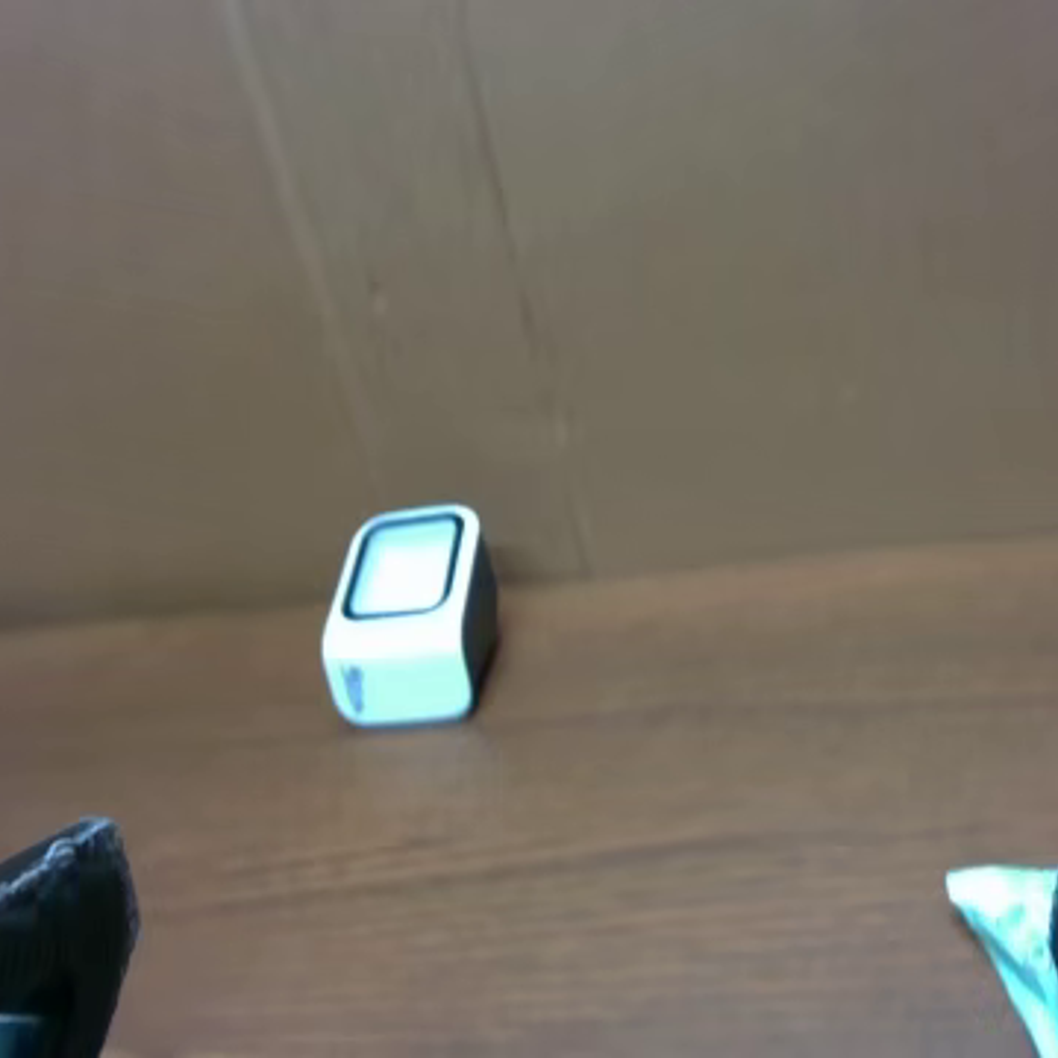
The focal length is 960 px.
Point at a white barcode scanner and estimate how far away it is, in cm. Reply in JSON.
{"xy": [409, 633], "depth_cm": 56.3}
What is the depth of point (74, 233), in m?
0.664
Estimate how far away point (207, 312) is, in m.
0.672
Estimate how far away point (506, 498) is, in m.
0.695
